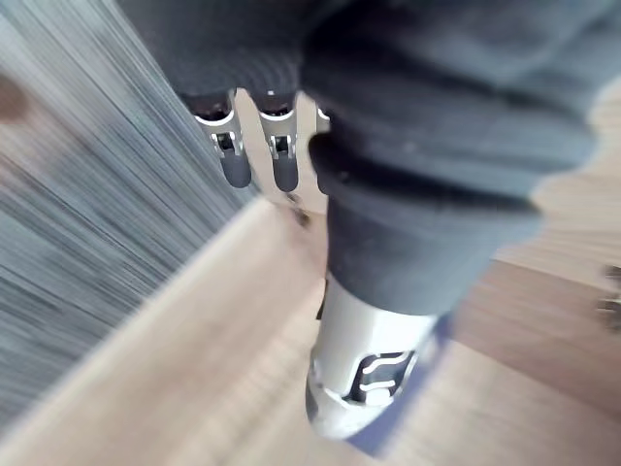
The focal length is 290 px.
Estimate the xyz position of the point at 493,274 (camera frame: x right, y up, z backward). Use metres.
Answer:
(0.251, -0.046, -0.426)

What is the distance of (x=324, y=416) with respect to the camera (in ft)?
0.44

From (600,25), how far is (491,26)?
0.083 ft

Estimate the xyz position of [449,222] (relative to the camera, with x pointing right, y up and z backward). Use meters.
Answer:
(0.032, 0.005, -0.071)

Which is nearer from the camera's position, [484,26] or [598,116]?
[484,26]

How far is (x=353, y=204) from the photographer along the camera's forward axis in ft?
0.24

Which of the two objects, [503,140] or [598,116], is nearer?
[503,140]

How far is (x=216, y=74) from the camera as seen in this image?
2.54 inches

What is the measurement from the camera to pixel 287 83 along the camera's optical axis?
0.214ft

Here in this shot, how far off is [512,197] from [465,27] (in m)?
0.04

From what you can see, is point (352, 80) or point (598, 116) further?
point (598, 116)

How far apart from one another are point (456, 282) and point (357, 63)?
0.06 metres

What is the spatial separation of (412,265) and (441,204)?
17 mm

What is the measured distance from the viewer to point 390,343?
98 millimetres

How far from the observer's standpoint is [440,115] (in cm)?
6.3

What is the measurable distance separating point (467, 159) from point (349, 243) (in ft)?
0.11

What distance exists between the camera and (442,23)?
0.214 ft

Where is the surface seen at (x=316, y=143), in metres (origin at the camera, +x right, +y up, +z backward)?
(-0.001, 0.034, -0.103)

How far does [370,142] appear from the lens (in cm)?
7.0

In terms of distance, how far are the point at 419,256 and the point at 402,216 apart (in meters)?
0.01

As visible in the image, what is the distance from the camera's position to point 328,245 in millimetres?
87
